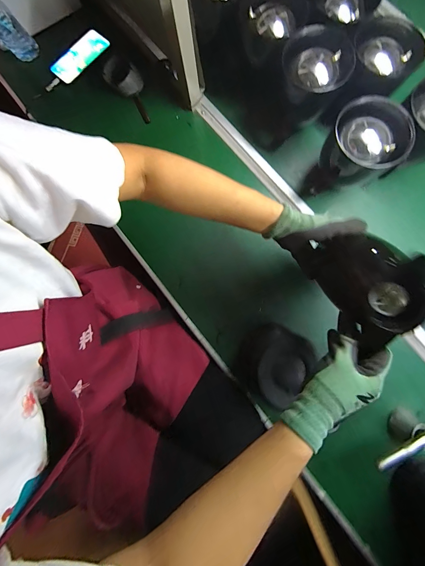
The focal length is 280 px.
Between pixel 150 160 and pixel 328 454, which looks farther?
pixel 328 454

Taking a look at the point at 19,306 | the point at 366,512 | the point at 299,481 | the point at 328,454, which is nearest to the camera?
the point at 19,306

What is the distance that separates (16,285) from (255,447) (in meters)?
0.313

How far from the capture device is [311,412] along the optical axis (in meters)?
0.348

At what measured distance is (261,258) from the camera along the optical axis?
23.23 inches

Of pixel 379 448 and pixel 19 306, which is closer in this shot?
pixel 19 306

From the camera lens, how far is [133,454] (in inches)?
21.84

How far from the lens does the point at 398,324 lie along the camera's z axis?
0.348 m

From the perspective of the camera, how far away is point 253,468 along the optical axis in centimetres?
34.9

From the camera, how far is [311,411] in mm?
349

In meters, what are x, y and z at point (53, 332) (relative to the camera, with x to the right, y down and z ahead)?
(-0.148, 0.040, 0.274)

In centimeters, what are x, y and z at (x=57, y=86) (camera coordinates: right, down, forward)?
(-40.8, -52.3, 65.2)

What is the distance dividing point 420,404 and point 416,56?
668mm

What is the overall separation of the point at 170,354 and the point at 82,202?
0.378 metres

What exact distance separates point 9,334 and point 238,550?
291 millimetres

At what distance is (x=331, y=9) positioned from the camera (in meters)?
0.458

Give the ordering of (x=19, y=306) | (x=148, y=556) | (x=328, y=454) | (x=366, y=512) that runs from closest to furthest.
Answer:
(x=19, y=306) → (x=148, y=556) → (x=366, y=512) → (x=328, y=454)

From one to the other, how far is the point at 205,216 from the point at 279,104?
0.386 m

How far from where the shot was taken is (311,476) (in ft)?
2.068

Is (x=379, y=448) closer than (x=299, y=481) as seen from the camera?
Yes

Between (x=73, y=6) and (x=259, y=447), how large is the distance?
1057mm

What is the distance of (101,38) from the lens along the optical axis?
0.633 m

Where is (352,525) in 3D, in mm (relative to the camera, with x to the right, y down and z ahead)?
(261, 432, 598)
